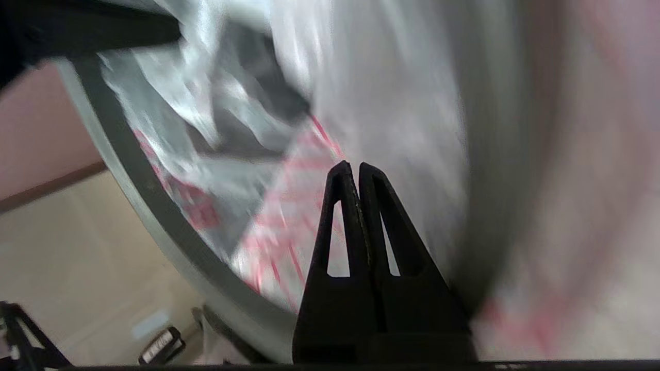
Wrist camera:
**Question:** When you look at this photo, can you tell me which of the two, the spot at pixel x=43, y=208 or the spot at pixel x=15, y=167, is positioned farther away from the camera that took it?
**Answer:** The spot at pixel x=43, y=208.

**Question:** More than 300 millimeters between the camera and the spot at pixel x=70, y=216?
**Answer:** Yes.

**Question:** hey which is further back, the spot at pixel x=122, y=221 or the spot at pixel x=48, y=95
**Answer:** The spot at pixel x=122, y=221.

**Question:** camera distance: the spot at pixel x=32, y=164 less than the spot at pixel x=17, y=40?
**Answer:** No.

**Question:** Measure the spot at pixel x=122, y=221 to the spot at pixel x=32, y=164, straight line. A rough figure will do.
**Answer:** About 270 millimeters.

